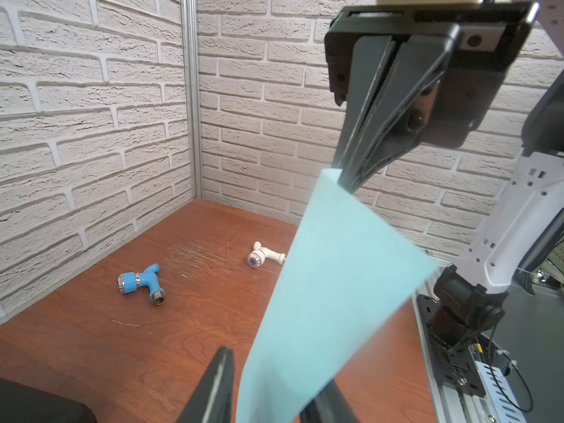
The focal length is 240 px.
| range offset the spot at pixel (204, 251) behind the spot at pixel (97, 394) | 28.5 centimeters |
| the spot at pixel (264, 269) depth (from camera) | 57.1 centimeters |
| the spot at pixel (485, 271) camera depth | 39.5 centimeters |
| the spot at pixel (20, 218) vs the spot at pixel (462, 197) farther | The spot at pixel (462, 197) |
| the spot at pixel (356, 49) depth value | 14.4 centimeters |
